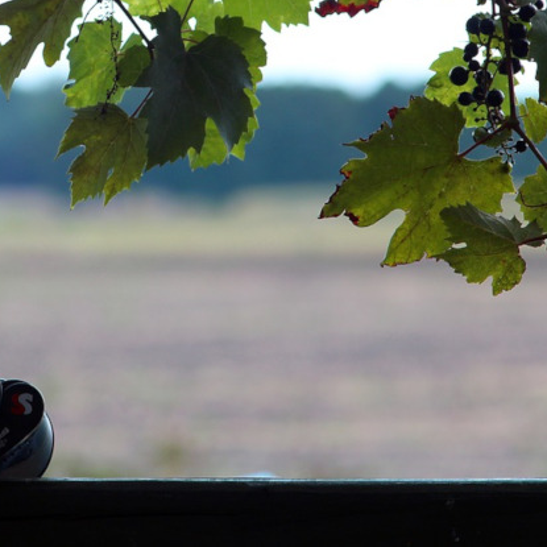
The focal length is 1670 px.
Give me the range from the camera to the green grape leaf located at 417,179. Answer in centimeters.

That's 92.4 cm.

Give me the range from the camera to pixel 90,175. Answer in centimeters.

That's 94.1 cm.

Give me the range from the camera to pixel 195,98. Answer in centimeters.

That's 90.3 cm.

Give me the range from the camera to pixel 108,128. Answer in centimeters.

That's 93.6 cm.

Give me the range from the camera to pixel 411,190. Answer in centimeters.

That's 92.7 cm.

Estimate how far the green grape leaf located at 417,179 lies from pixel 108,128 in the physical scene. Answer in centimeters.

Straight line: 17.3 cm.

